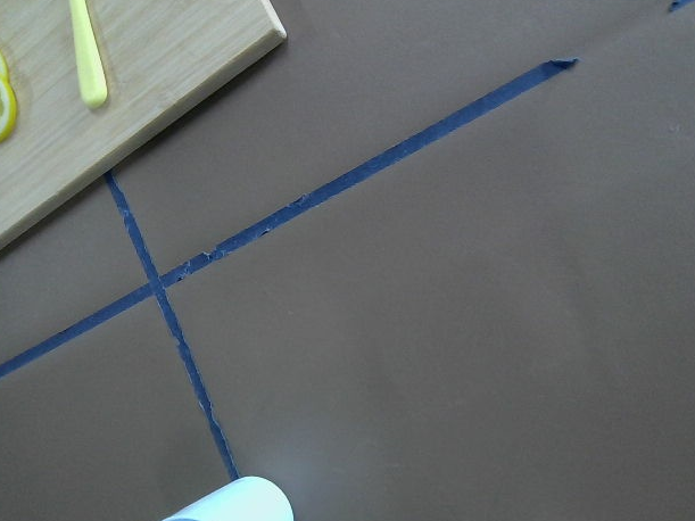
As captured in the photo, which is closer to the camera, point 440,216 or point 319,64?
point 440,216

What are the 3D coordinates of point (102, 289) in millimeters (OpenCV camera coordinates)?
(-191, 23, 412)

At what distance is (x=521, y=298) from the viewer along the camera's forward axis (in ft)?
1.05

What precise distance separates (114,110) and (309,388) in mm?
247

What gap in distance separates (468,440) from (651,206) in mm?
177

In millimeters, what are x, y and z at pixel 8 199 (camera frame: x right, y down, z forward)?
(-270, -48, 418)

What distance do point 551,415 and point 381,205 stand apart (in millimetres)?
167

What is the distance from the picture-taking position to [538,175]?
31.5 centimetres

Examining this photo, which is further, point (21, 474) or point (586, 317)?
point (21, 474)

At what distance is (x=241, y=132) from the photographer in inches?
14.69

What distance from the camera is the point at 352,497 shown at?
35.5 centimetres

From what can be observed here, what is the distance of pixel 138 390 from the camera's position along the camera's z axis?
404mm

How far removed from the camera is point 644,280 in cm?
30.0

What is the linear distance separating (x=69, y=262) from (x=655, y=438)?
0.43 meters

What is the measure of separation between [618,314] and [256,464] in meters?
0.26

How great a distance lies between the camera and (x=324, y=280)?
14.06 inches

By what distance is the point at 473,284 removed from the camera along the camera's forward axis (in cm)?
32.8

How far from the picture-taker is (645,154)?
298 mm

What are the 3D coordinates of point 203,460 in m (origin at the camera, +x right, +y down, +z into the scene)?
(-0.107, 0.148, 0.389)

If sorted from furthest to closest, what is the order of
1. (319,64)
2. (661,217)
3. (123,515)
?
(123,515) > (319,64) > (661,217)

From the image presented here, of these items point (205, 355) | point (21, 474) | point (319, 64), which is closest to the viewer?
point (319, 64)

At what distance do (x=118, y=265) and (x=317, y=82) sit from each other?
8.12 inches

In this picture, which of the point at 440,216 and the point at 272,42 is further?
the point at 272,42
